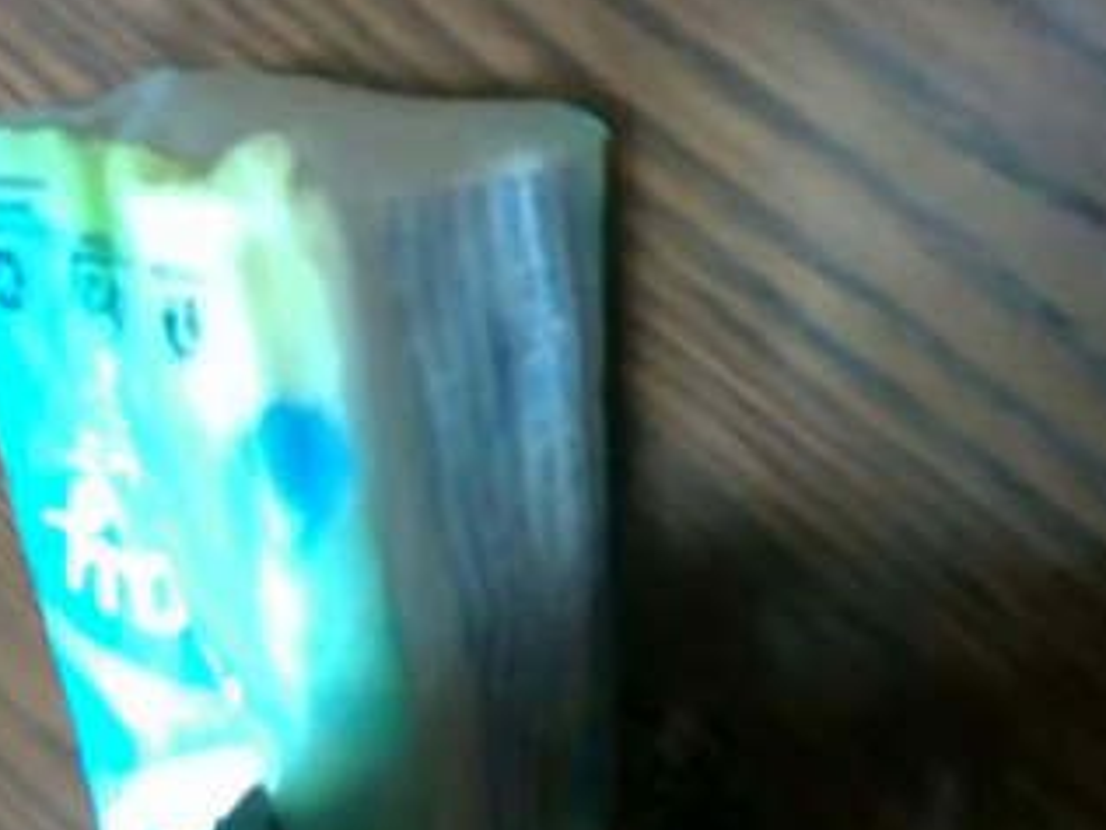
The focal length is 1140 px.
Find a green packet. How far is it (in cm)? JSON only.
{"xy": [278, 260], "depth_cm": 6.0}
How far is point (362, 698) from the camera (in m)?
0.068
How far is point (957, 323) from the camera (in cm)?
6.8
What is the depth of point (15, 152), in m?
0.072
